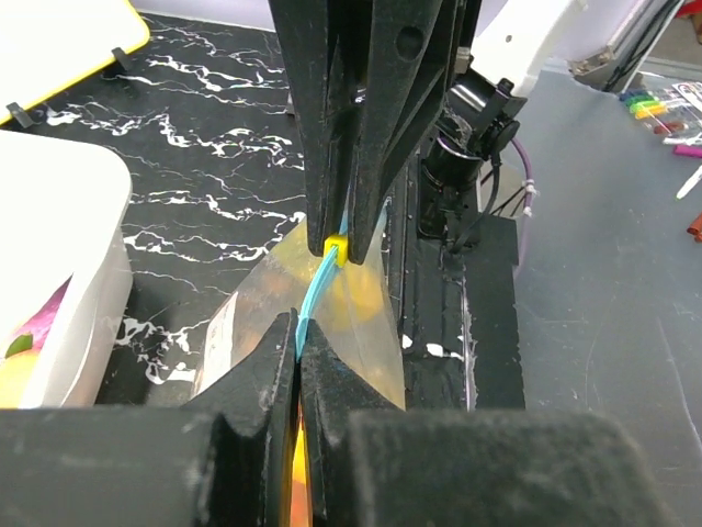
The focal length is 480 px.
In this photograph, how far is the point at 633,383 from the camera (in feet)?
1.616

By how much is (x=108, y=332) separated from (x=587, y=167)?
0.606 m

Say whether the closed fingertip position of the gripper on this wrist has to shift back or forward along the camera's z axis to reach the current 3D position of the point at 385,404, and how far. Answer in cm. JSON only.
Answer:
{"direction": "back", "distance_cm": 6.4}

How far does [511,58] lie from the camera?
0.444 meters

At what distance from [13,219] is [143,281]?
129 millimetres

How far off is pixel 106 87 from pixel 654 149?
739mm

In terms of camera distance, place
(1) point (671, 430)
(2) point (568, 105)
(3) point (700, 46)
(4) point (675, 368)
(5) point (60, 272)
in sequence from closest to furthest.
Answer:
(5) point (60, 272), (1) point (671, 430), (4) point (675, 368), (2) point (568, 105), (3) point (700, 46)

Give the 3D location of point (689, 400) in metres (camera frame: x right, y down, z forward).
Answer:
(0.331, 0.134, 0.495)

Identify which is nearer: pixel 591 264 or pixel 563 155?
pixel 591 264

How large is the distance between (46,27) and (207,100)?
204 millimetres

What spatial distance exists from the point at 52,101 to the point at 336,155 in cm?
56.0

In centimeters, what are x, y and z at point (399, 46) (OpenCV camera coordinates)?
(1.4, -6.4, 14.3)

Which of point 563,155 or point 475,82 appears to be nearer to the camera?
point 475,82

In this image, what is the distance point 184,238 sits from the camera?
48.6 cm

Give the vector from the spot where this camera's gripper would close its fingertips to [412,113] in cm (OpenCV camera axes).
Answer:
(3.9, -7.4, 2.4)

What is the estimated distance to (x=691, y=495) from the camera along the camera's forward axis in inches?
17.51

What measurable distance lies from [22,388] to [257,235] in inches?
10.28

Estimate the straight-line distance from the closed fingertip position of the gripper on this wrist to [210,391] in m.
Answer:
0.063

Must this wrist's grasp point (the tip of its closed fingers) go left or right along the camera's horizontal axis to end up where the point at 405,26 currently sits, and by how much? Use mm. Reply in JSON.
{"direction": "right", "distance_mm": 32}

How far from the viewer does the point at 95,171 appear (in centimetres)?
34.7

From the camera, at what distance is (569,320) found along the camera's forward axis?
1.701ft

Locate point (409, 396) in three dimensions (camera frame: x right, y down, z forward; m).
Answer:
(0.052, 0.122, 0.441)

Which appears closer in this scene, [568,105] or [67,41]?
[67,41]

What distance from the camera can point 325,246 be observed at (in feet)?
0.573

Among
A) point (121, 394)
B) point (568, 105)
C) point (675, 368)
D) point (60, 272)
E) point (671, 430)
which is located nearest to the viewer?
point (121, 394)

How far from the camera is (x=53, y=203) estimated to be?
0.386 metres

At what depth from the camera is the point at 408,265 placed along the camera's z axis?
516mm
